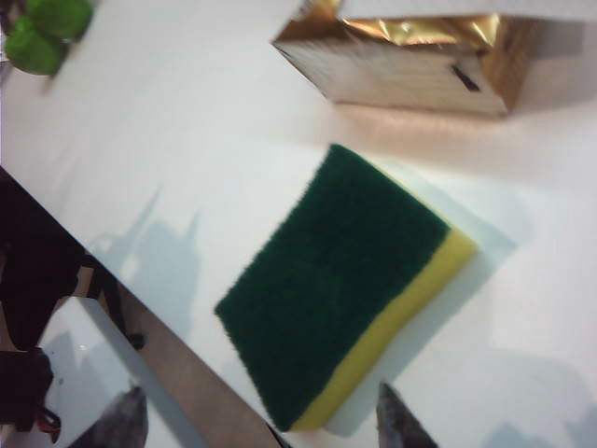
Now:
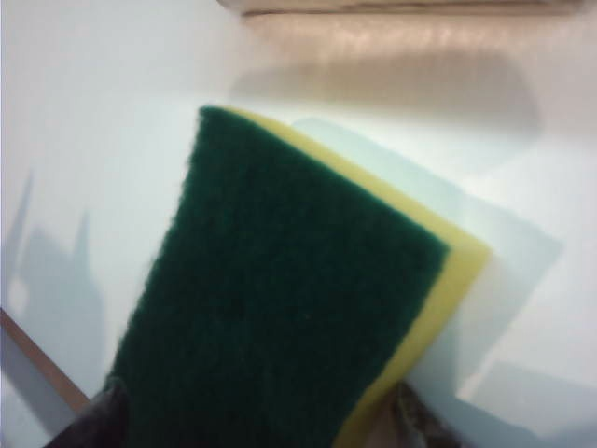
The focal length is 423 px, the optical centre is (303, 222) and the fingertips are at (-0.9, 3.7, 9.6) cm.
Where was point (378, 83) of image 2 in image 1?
[405, 145]
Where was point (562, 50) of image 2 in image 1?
[497, 138]
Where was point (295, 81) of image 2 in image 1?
[360, 141]
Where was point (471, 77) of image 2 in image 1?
[455, 146]
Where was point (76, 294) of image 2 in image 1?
[180, 263]
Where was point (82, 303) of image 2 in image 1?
[184, 269]
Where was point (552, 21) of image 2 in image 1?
[492, 124]
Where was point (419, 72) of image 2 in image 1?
[428, 141]
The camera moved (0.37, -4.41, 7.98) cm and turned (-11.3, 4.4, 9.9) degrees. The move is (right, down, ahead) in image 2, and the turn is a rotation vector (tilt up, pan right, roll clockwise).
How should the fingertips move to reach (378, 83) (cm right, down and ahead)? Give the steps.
Same point in image 1: (405, 145)
Lens distortion: small
With the camera's turn undone = (405, 145) rotated by (11.3, -4.4, -9.9) degrees = (354, 42)
Shift in y = 42 - 83 = -41 px
Pixels from centre = 42 - 222 = -180 px
Depth = (focal length × move down - pixels from centre × move ahead) / shift = (423 × (-4.41) - (-180) × 7.98) / (-41) = (-1865.43 - (-1436.4)) / (-41) = -429.03 / (-41) = 10.5 cm
Right of the camera = (x - centre x) × depth / focal length = (378 - 303) × 10.5 / 423 = 1.9 cm
Down from the camera = (y - centre y) × depth / focal length = (83 - 222) × 10.5 / 423 = -3.5 cm
From the fingertips = (right, down, depth) - fingertips = (1.9, -3.5, 10.5) - (-0.9, 3.7, 9.6) = (2.8, -7.2, 0.9) cm
Between the fingers? no
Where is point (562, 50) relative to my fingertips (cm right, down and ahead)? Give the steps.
Same point in image 1: (497, 138)
Lens distortion: small
With the camera's turn undone = (497, 138) rotated by (11.3, -4.4, -9.9) degrees = (446, 20)
Shift in x = 446 - 562 = -116 px
Pixels from centre = 446 - 303 = 143 px
Depth = (focal length × move right - pixels from centre × move ahead) / shift = (423 × 0.37 - 143 × 7.98) / (-116) = (156.51 - 1141.14) / (-116) = -984.63 / (-116) = 8.5 cm
Right of the camera = (x - centre x) × depth / focal length = (562 - 303) × 8.5 / 423 = 5.2 cm
Down from the camera = (y - centre y) × depth / focal length = (50 - 222) × 8.5 / 423 = -3.5 cm
From the fingertips = (right, down, depth) - fingertips = (5.2, -3.5, 8.5) - (-0.9, 3.7, 9.6) = (6.1, -7.2, -1.1) cm
Between the fingers? no
